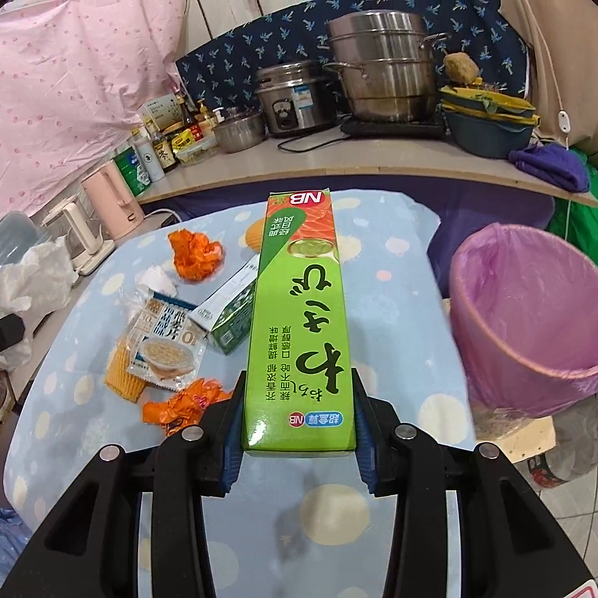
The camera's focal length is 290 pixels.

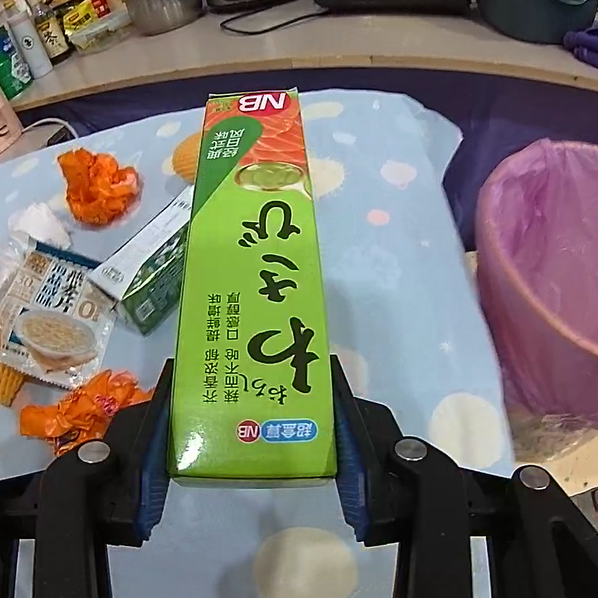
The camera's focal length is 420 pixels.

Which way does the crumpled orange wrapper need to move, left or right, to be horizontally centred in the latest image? right
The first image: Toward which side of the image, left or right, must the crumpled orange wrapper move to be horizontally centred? right
